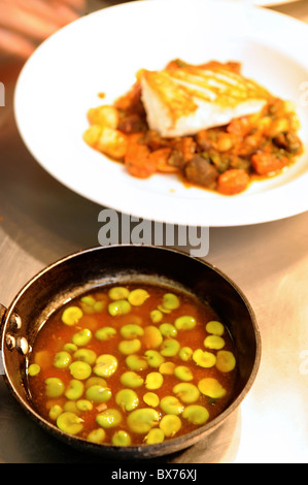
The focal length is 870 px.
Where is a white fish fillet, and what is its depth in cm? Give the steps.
Position in the image: (198, 98)
Opposite edges: (142, 101), (268, 93)
Size in the image = sqrt((268 - 142)^2 + (101 - 93)^2) = 126 px
Actual size ≈ 10.5 cm
Depth = focal length * actual size / size in the image = 870 * 10.5 / 126 = 72.5 cm
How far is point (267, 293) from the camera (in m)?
0.628
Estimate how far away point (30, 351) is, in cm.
55.1
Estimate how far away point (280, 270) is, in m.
0.643
